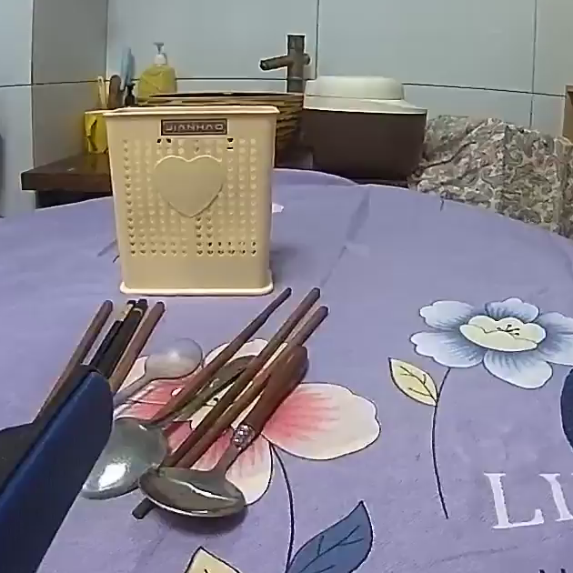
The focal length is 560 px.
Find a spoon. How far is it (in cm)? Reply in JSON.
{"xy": [185, 492], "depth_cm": 21.4}
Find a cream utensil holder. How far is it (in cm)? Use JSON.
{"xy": [190, 172], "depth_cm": 43.7}
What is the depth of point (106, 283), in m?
0.475
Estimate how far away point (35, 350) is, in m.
0.344
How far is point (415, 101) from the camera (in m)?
1.467
